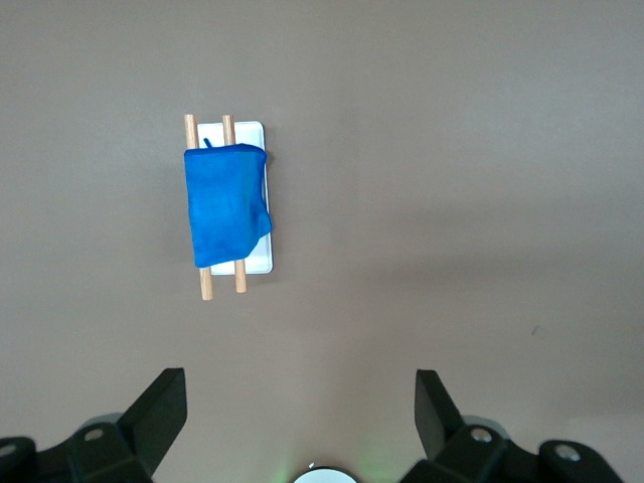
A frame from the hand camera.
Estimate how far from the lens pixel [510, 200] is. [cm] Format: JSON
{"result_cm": 63.2}
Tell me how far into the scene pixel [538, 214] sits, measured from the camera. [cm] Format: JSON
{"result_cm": 63.6}
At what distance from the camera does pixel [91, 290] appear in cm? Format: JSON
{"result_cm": 66.0}
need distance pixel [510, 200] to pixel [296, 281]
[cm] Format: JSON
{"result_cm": 37.6}
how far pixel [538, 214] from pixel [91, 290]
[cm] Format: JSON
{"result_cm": 76.1}
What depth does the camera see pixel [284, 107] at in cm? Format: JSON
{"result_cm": 60.6}
